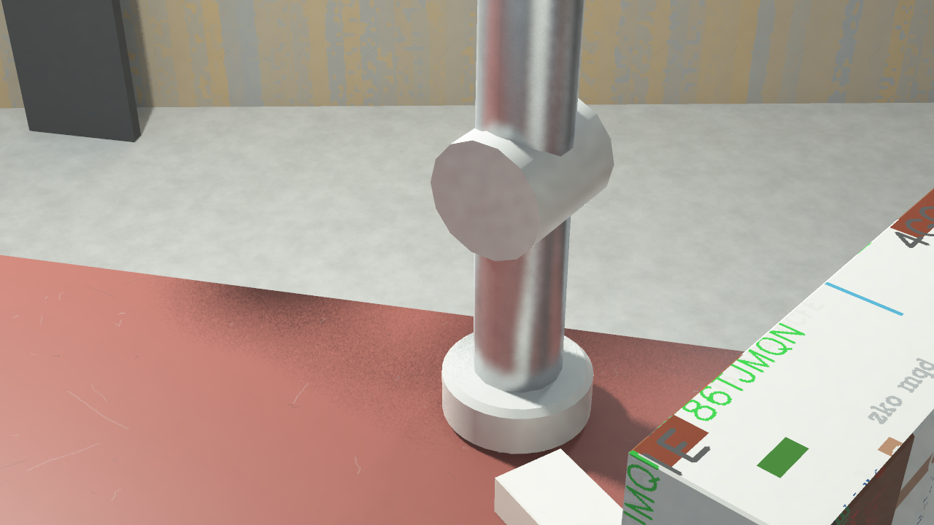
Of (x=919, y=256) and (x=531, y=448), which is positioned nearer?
(x=919, y=256)

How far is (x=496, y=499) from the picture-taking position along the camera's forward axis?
69.6cm

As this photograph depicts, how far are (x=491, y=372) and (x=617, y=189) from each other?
86.27 inches

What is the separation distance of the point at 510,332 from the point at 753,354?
14.98 inches

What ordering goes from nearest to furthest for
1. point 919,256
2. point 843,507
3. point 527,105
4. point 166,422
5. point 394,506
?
1. point 843,507
2. point 919,256
3. point 527,105
4. point 394,506
5. point 166,422

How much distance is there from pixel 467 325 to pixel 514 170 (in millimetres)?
235

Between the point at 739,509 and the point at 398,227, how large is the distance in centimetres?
247.2

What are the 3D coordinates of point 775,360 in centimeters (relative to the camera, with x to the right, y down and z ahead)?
(8.4, 2.7, 33.6)

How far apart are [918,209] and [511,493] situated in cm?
33.4

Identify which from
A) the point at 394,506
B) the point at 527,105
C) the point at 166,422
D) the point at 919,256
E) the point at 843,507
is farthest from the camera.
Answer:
the point at 166,422

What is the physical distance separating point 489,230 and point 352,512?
180mm

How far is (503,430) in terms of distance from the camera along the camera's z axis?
0.731m

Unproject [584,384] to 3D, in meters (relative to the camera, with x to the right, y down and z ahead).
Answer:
(0.071, 0.074, 0.746)

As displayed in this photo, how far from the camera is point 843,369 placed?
0.333 m

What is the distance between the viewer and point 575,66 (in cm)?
63.6

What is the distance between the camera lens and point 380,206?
111.20 inches

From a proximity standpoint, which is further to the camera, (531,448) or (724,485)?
(531,448)

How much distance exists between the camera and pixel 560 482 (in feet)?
2.248

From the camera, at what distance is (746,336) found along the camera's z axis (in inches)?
95.10

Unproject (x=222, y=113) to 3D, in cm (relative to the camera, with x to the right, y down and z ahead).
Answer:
(-63.5, -38.7, 321.7)

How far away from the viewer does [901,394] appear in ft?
1.065

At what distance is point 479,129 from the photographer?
66.2 cm

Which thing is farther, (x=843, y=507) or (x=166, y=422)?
(x=166, y=422)
